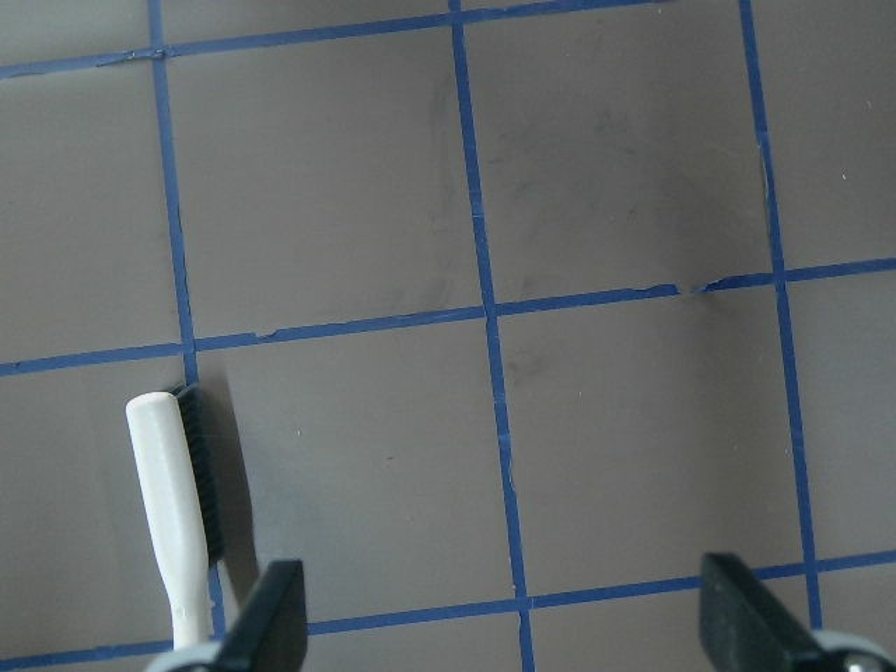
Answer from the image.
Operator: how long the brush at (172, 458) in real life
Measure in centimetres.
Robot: about 18.4 centimetres
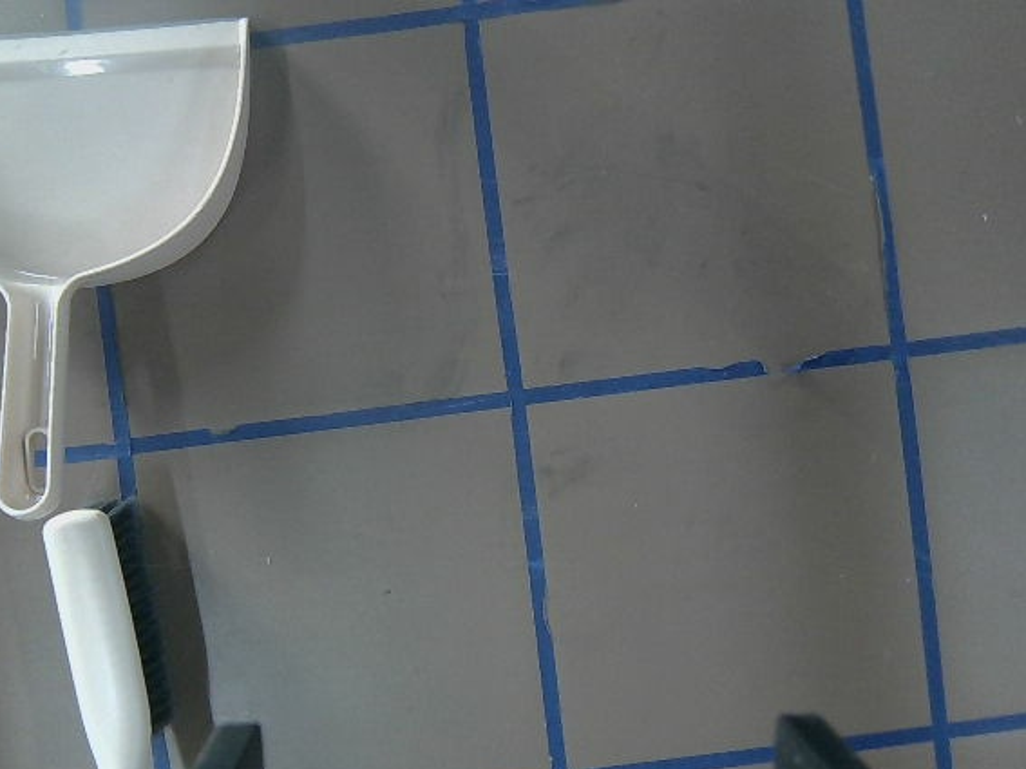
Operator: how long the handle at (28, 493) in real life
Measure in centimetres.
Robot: about 12.9 centimetres
